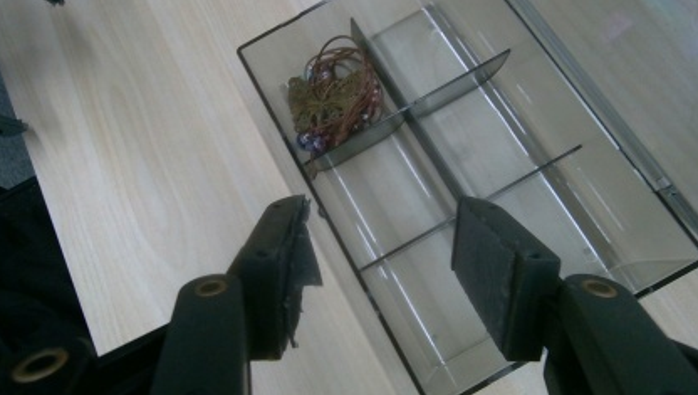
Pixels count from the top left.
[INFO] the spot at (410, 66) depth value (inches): 8
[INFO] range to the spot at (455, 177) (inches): 8
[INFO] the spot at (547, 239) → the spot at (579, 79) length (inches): 4
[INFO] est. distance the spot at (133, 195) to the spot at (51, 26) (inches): 5
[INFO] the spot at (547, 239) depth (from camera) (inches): 7
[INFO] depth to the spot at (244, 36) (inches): 9
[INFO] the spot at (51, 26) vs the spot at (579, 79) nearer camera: spot at (579, 79)
